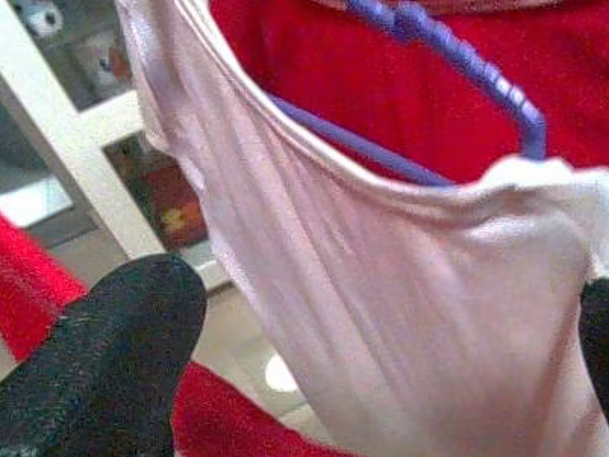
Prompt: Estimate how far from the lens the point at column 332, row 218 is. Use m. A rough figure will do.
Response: 0.26 meters

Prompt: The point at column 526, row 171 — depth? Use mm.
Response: 160 millimeters

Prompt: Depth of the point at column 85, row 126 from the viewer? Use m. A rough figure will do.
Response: 0.95 meters

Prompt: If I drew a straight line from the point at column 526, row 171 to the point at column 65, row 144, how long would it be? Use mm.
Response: 899 millimeters

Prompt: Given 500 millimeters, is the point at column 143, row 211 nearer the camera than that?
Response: no

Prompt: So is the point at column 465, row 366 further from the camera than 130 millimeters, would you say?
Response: yes

